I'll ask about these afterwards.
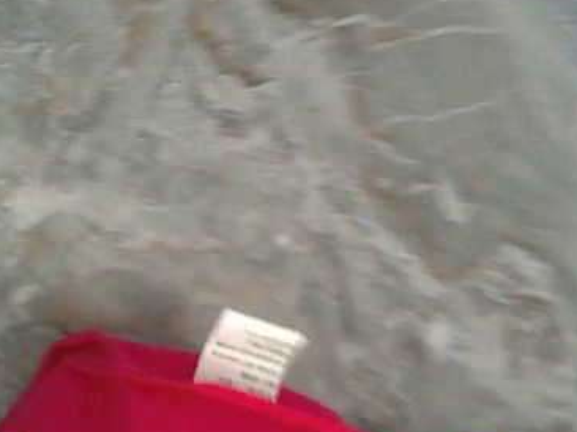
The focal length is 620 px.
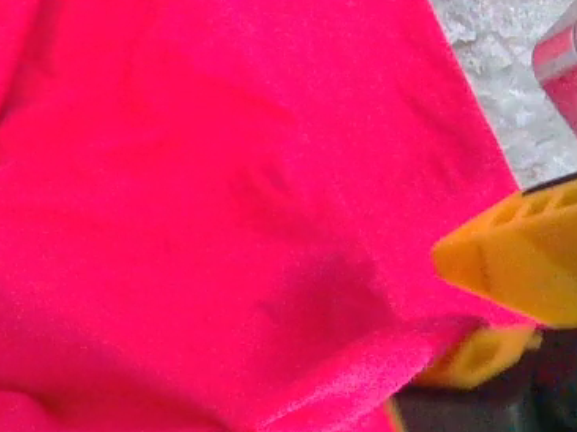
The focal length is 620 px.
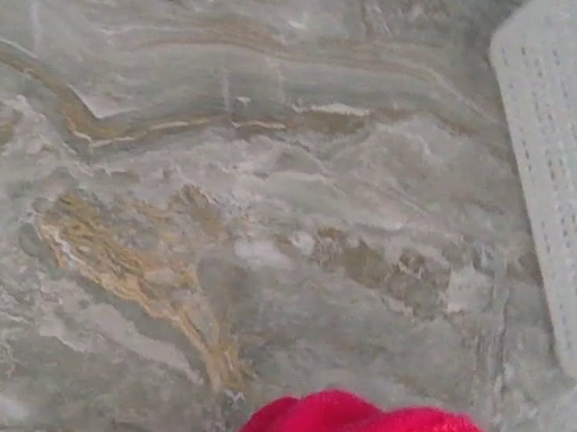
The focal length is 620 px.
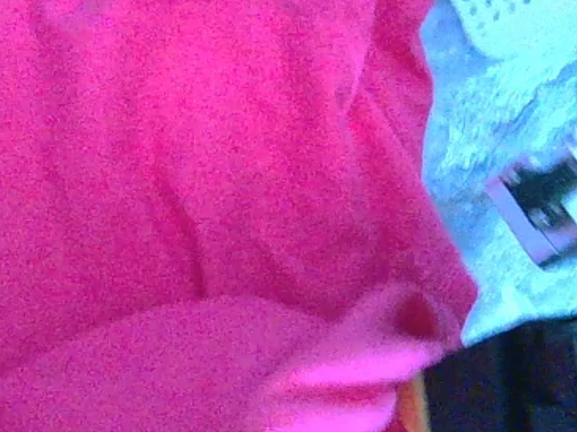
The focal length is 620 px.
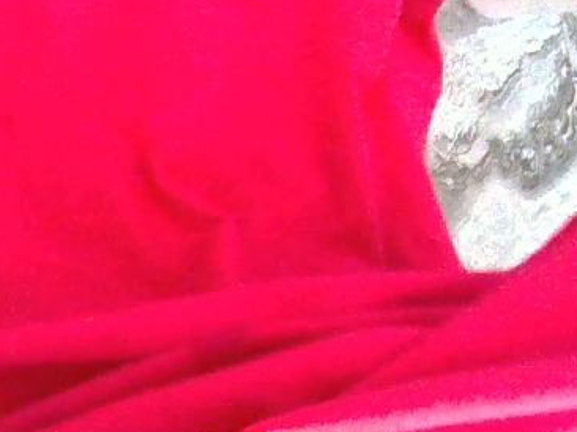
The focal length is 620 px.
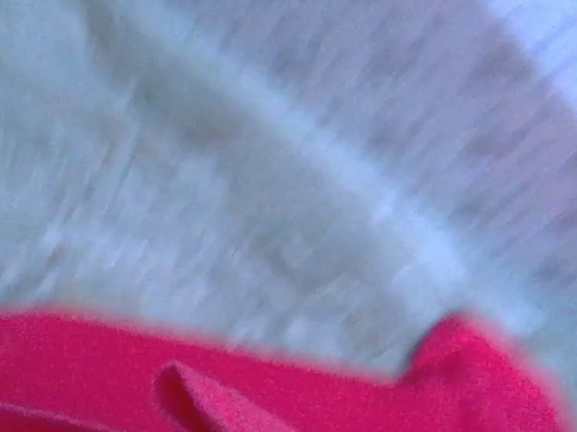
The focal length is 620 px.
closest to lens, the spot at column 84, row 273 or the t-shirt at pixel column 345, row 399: The spot at column 84, row 273.
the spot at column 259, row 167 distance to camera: 0.545 metres.
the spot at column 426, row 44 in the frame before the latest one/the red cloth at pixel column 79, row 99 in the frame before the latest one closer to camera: The red cloth at pixel column 79, row 99 in the frame before the latest one.
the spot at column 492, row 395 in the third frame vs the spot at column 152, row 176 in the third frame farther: The spot at column 492, row 395 in the third frame.
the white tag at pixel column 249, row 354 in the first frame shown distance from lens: 0.205 metres.
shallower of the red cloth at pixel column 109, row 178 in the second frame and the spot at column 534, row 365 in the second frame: The spot at column 534, row 365 in the second frame.
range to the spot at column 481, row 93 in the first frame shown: 0.334 metres.
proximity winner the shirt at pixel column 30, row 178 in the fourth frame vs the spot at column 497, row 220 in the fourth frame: The shirt at pixel column 30, row 178 in the fourth frame.
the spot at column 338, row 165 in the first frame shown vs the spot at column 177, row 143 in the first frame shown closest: The spot at column 177, row 143 in the first frame shown.
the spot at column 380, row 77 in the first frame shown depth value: 0.302 metres.
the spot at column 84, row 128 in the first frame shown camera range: 0.233 metres.
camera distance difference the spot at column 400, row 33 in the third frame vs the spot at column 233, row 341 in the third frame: 0.128 metres.
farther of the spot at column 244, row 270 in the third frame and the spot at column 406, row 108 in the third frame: The spot at column 406, row 108 in the third frame.
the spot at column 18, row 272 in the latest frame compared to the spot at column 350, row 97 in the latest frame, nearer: The spot at column 18, row 272 in the latest frame.
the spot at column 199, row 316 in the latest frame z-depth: 0.467 metres.
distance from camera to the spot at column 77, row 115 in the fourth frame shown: 0.269 metres.
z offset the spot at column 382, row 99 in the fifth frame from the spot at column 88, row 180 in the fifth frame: 0.076 metres.
